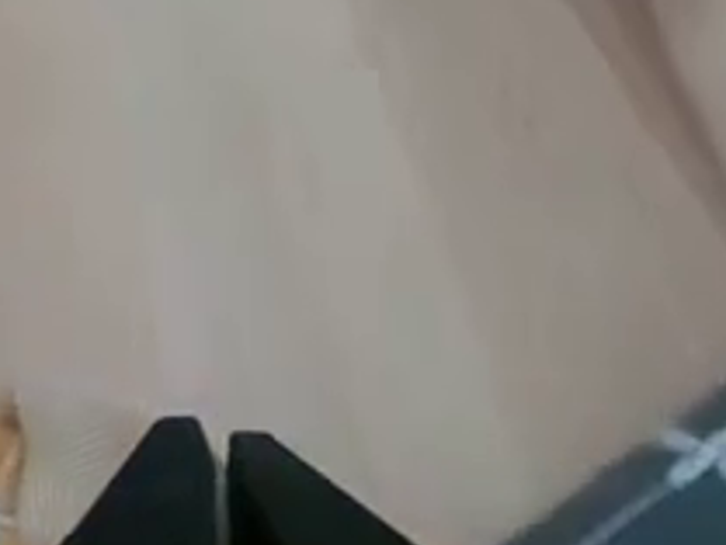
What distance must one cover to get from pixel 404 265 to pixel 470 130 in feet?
0.094

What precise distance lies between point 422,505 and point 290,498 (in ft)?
0.210

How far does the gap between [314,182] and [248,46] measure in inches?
1.16

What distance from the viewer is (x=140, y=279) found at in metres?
0.161

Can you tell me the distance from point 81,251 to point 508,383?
6.3 centimetres

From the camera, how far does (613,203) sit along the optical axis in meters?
0.182

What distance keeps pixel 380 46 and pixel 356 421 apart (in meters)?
0.069

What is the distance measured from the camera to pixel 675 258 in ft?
0.584

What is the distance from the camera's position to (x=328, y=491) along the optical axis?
9.1 centimetres

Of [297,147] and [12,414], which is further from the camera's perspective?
[297,147]

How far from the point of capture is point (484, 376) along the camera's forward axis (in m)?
0.162

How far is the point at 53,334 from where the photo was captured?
15.4 cm

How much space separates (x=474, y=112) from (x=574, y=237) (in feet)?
0.086

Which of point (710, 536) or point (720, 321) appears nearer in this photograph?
point (710, 536)

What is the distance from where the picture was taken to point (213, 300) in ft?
0.528

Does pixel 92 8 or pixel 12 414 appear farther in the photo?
pixel 92 8

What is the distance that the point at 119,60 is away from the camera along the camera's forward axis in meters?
0.182

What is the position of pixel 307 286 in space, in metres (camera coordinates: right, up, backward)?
(-0.009, -0.002, -0.165)

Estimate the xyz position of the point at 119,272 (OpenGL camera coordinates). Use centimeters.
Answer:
(-3.5, 0.0, -16.1)

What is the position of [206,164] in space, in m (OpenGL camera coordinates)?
(-0.025, 0.017, -0.174)

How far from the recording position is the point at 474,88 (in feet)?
0.623
